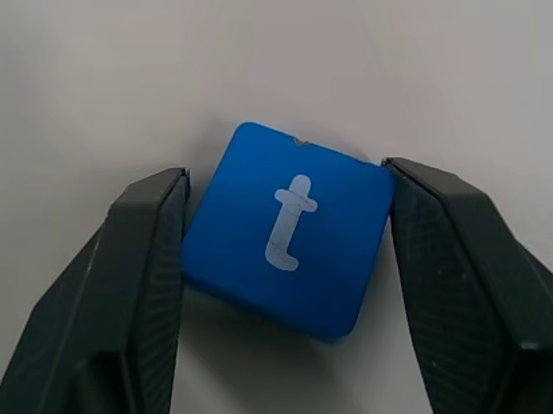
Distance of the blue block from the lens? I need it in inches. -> 3.6
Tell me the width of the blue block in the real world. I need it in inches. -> 1.2
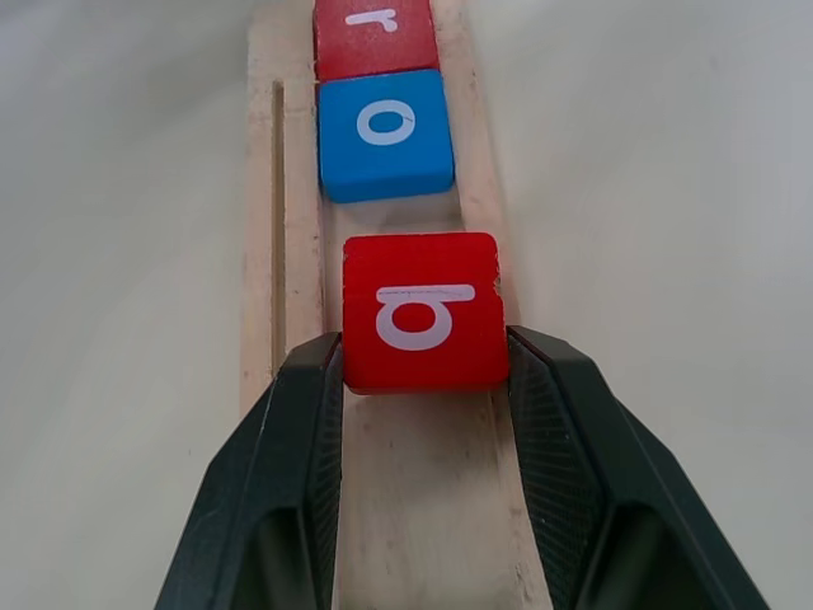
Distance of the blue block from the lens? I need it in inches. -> 4.8
